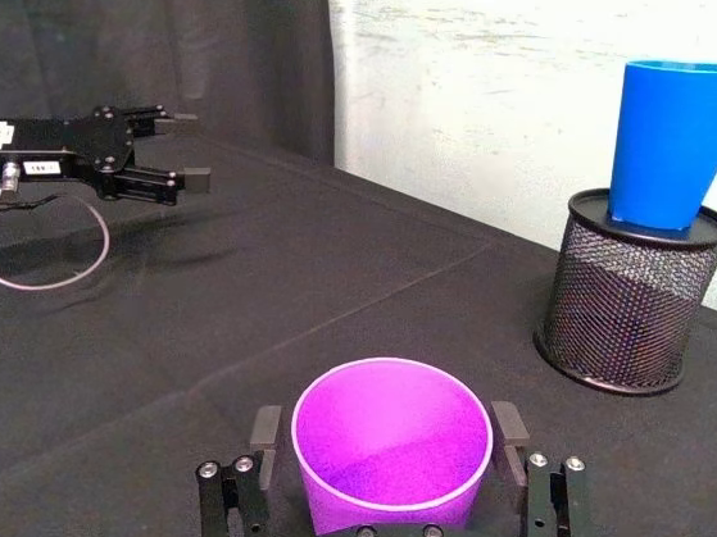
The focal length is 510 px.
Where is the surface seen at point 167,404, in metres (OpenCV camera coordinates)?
(-0.107, 0.076, 0.280)

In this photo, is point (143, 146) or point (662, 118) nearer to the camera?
point (662, 118)

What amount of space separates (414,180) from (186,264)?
626 millimetres

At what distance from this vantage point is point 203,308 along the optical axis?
36.8 centimetres

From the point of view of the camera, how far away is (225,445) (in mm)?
255

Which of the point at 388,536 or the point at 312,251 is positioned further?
the point at 312,251

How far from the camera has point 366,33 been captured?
95.9 cm

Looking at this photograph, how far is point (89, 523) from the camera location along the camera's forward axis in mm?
215

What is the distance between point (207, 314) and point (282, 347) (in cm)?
7.1

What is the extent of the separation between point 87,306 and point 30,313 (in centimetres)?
3.8

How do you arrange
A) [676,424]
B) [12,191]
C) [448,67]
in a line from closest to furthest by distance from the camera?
[676,424]
[12,191]
[448,67]

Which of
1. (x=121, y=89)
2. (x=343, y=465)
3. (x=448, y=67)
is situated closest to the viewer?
(x=343, y=465)

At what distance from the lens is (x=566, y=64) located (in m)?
0.675

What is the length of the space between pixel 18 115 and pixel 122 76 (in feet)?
0.514

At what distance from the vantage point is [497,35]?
2.437 ft

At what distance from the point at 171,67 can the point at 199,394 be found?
2.217 ft

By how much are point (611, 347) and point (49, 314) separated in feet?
1.213

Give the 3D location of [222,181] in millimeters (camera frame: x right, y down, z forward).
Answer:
(-171, -110, 628)

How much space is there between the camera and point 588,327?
0.293m

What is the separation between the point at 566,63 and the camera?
0.674 m

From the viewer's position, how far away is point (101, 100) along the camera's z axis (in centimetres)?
74.4

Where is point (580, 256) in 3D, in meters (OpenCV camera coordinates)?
(0.125, -0.007, 0.286)

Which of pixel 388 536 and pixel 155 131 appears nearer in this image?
pixel 388 536
